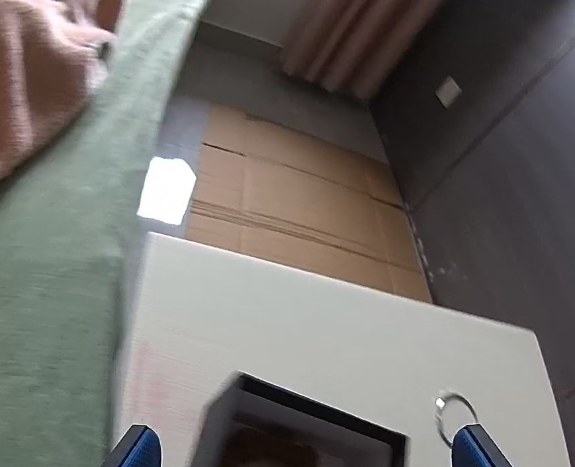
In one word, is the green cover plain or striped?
Plain
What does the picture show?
A white table with a dark open box and a small looped item on it, beside a green-covered surface, with flattened brown cardboard on the floor behind.
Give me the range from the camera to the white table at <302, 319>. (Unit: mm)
288
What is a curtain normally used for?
It is normally used to cover a window or opening, for privacy or to block light.
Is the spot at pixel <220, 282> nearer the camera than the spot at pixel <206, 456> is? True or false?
False.
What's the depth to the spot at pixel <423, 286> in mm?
1094
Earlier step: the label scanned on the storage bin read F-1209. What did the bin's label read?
F-1209
